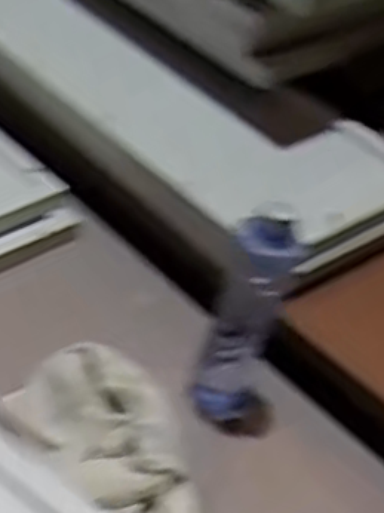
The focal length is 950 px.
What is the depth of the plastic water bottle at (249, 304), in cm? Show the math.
Endpoints: (278, 202), (222, 432)
Real span: about 19.3 cm
Apparent span = sqrt((278 - 222)^2 + (432 - 202)^2) = 237 px
Depth = focal length * real span / apparent span = 950 * 19.3 / 237 = 77.4 cm
